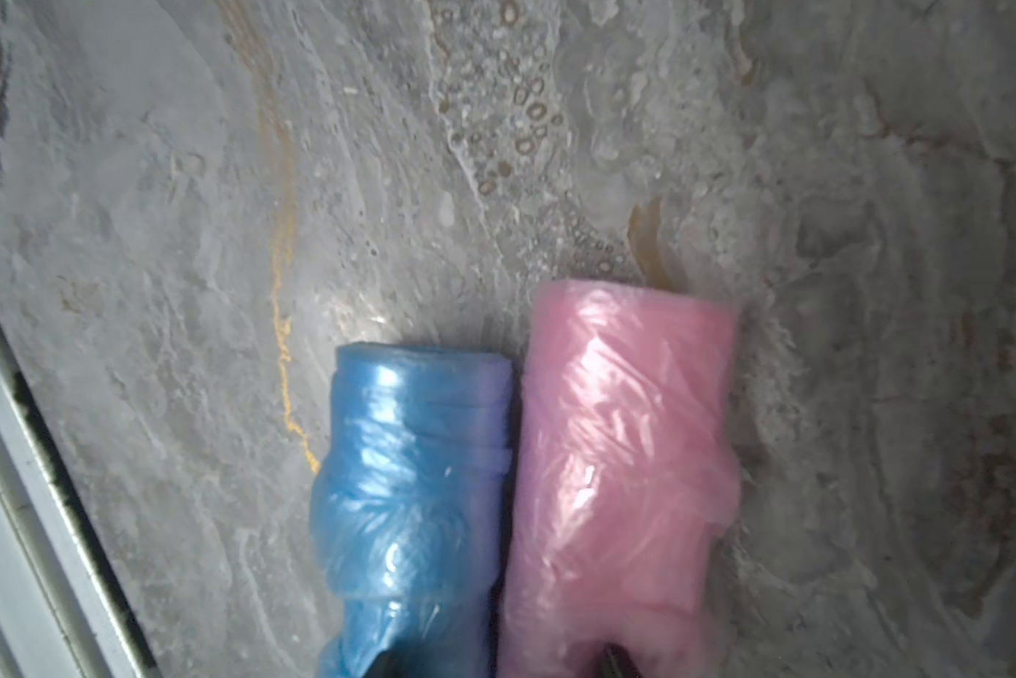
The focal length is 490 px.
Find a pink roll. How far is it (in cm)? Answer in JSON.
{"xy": [626, 460], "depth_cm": 8.9}
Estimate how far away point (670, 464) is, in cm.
8.9
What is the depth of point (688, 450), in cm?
9.0
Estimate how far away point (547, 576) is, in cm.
9.1
